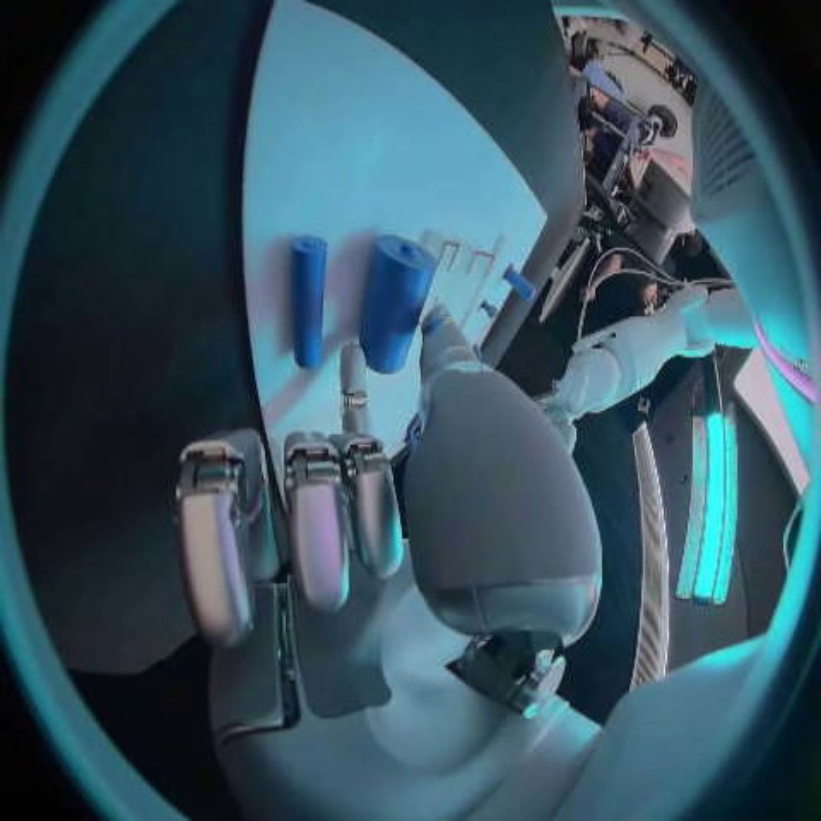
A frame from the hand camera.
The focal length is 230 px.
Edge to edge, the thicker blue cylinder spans 0.032 metres.
